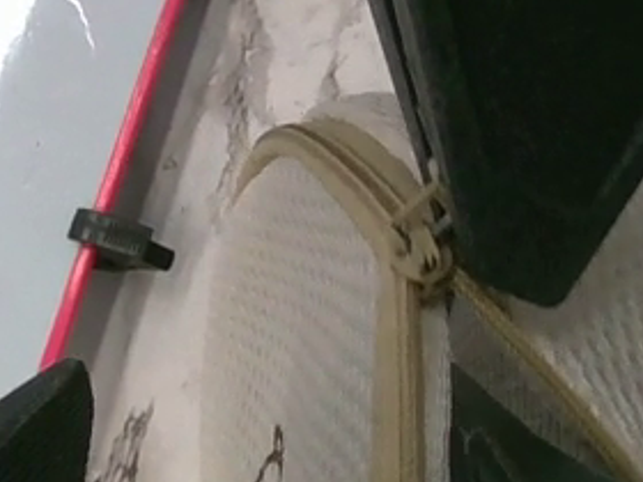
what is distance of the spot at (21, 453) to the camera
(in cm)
approximately 11.3 centimeters

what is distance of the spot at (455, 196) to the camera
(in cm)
approximately 10.7 centimeters

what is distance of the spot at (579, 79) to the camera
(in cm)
approximately 10.2 centimeters

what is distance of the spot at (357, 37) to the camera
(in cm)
approximately 39.5 centimeters

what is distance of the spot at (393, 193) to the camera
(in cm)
approximately 12.9 centimeters

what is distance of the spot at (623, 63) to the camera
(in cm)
approximately 10.2 centimeters

